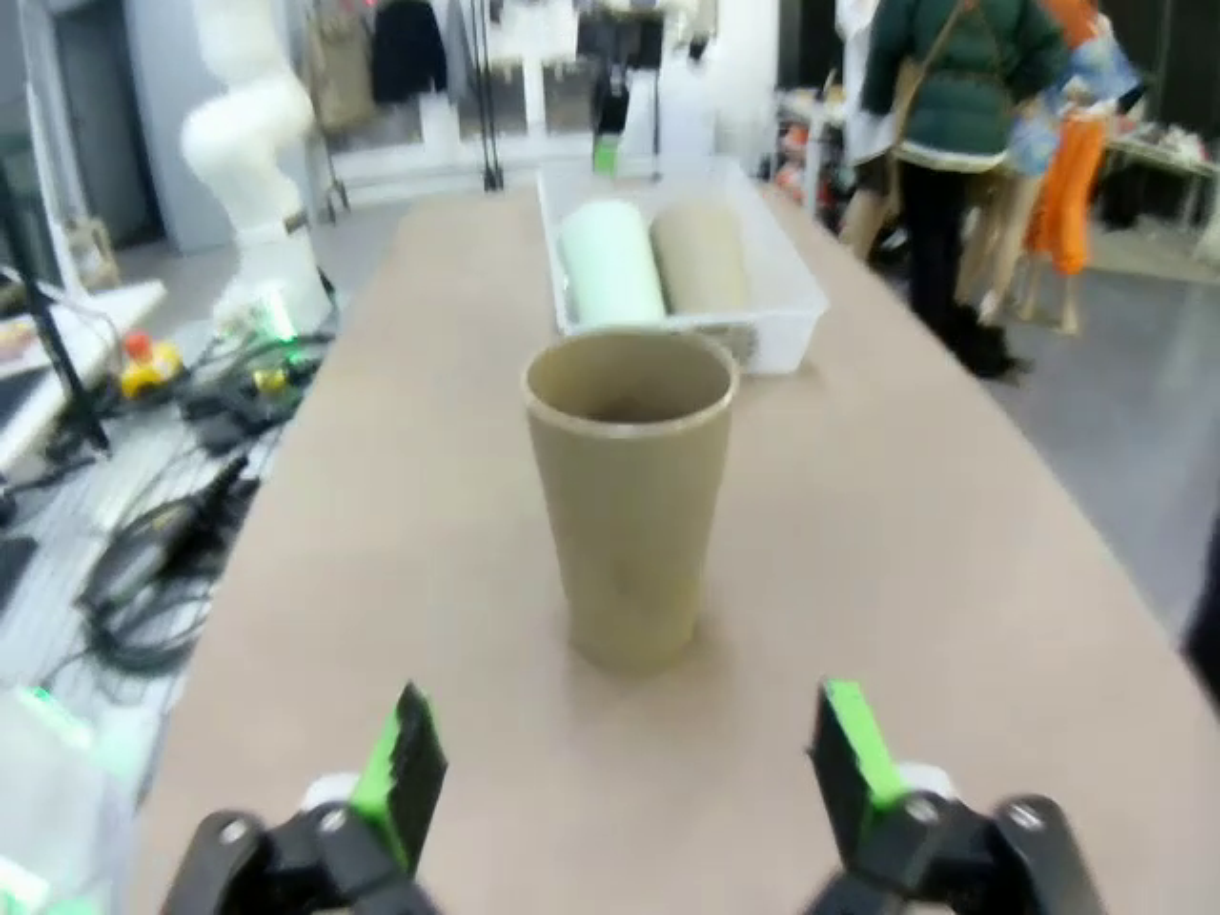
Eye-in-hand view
Q: What is the true length of the brown cup located at x=624, y=405, not its size in pixels?
A: 6.5 inches.
Q: How far away from the viewer does the brown cup located at x=624, y=405 sit?
A: 12.5 inches.
Q: How far should the jaws open to grab the brown cup located at x=624, y=405?
A: 2.7 inches.
